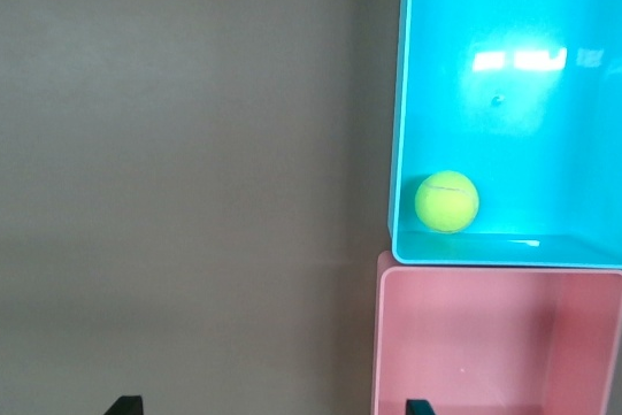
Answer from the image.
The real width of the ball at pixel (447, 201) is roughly 3 inches.
